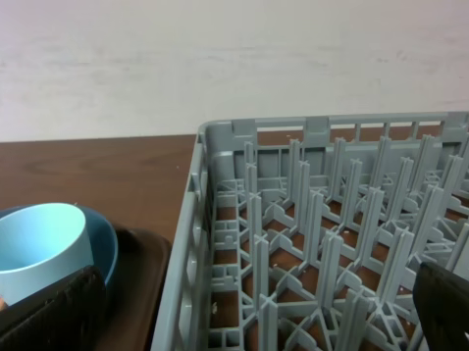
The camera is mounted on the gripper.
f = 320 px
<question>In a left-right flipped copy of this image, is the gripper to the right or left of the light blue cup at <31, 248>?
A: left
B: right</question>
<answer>A</answer>
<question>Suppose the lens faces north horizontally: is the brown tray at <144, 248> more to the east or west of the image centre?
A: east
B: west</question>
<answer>B</answer>
